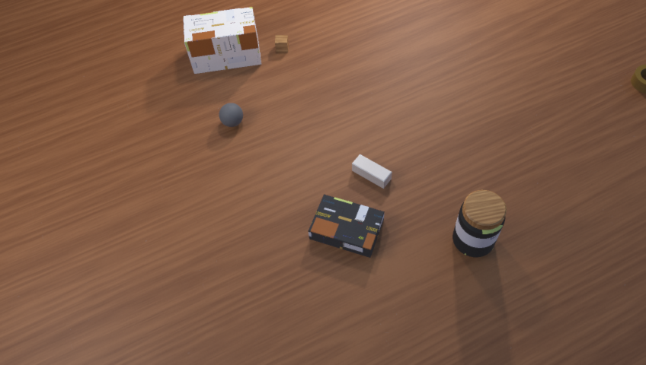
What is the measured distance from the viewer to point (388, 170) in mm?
905

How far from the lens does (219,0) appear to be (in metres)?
1.170

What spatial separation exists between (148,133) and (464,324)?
589 millimetres

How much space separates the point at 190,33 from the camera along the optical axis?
3.308 ft

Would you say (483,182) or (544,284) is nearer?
(544,284)

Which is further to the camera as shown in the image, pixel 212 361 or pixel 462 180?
pixel 462 180

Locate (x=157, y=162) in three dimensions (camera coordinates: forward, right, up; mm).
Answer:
(959, -269, 33)

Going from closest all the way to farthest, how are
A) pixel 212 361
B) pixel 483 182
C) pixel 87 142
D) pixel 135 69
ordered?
pixel 212 361 < pixel 483 182 < pixel 87 142 < pixel 135 69

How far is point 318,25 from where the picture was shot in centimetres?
111.9

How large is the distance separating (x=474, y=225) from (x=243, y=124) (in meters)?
0.428

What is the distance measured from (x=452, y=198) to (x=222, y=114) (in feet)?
1.280

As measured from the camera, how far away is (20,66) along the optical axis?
109.3 cm

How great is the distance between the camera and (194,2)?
1.169m

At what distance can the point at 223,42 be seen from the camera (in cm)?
101.3

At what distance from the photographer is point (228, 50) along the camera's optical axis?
1.029 meters

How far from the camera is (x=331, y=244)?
2.815ft

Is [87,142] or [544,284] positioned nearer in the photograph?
[544,284]

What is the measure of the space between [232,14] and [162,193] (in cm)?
34.0

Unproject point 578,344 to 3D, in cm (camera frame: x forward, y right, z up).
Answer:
(76.9, 33.3, -21.2)

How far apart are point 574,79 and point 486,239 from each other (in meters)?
0.403

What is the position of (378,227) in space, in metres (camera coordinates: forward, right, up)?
(0.849, 0.080, -0.065)

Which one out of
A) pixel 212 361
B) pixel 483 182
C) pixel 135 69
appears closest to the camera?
pixel 212 361

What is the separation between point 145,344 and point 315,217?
0.950 ft
